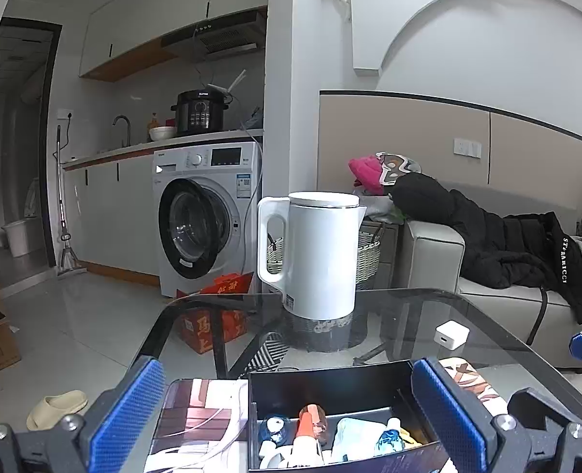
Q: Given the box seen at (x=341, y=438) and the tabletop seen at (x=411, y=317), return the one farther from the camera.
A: The tabletop.
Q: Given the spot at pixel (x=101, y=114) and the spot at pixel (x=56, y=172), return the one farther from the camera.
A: The spot at pixel (x=101, y=114).
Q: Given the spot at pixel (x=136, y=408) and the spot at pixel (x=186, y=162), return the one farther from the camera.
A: The spot at pixel (x=186, y=162).
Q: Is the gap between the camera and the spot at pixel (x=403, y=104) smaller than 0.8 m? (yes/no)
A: No.
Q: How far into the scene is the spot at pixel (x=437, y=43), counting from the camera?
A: 1.40 m.
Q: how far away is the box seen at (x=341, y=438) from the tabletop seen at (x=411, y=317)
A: 0.36 m.
